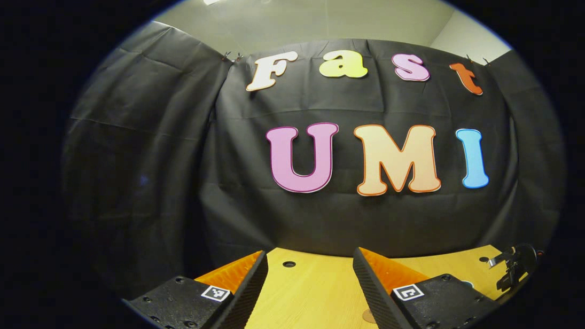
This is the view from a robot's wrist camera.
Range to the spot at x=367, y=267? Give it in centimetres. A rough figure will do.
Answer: Roughly 9 cm from the viewpoint.
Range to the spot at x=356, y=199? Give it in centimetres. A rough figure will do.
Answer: Roughly 59 cm from the viewpoint.
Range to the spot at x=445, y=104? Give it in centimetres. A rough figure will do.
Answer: Roughly 48 cm from the viewpoint.
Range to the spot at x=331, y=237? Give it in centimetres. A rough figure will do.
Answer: Roughly 62 cm from the viewpoint.
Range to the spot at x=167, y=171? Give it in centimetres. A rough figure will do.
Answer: Roughly 60 cm from the viewpoint.
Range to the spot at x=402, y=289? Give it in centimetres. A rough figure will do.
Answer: Roughly 5 cm from the viewpoint.
